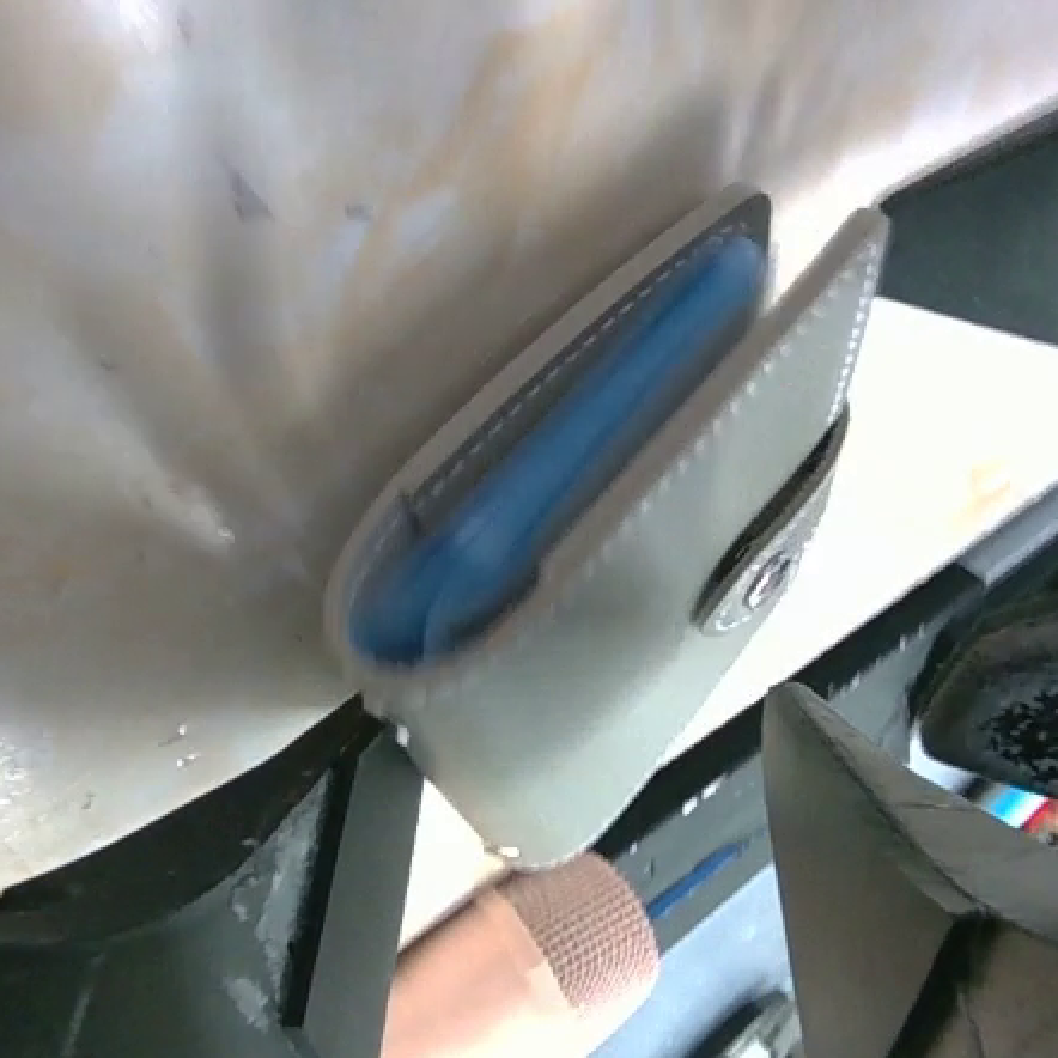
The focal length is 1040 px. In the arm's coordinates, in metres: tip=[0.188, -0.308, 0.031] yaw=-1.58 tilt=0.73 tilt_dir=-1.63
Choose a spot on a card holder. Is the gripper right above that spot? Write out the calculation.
Card holder: pixel (573, 551)
Where the gripper would land: (586, 709)
Gap right in the picture ≈ -0.005 m
Gap up in the picture ≈ 0.043 m
Picture right, in the arm's axes = (cos(yaw), sin(yaw)) = (cos(-1.58), sin(-1.58)) = (-0.009, -1.000)
Picture up, in the arm's axes = (-sin(yaw), cos(yaw)) = (1.000, -0.009)
Move = gap right · picture right + gap up · picture up = -0.005 · (-0.009, -1.000) + 0.043 · (1.000, -0.009) = (0.043, 0.005) m
New position = tip + move = (0.188, -0.308) + (0.043, 0.005) = (0.231, -0.303) m
Distance to move = √(0.043² + 0.005²) = 0.043 m
Lined up (within 0.02 m)? 0.043 ≥ 0.02, so no
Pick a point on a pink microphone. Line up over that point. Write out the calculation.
Pink microphone: pixel (523, 980)
Where the gripper would land: (586, 709)
Gap right in the picture ≈ -0.016 m
Gap up in the picture ≈ -0.099 m
Picture right, in the arm's axes = (cos(yaw), sin(yaw)) = (cos(-1.58), sin(-1.58)) = (-0.009, -1.000)
Picture up, in the arm's axes = (-sin(yaw), cos(yaw)) = (1.000, -0.009)
Move = gap right · picture right + gap up · picture up = -0.016 · (-0.009, -1.000) + (-0.099) · (1.000, -0.009) = (-0.099, 0.017) m
New position = tip + move = (0.188, -0.308) + (-0.099, 0.017) = (0.089, -0.291) m
Distance to move = √((-0.099)² + 0.017²) = 0.100 m
Lined up before moving (within 0.02 m)? 0.100 ≥ 0.02, so no
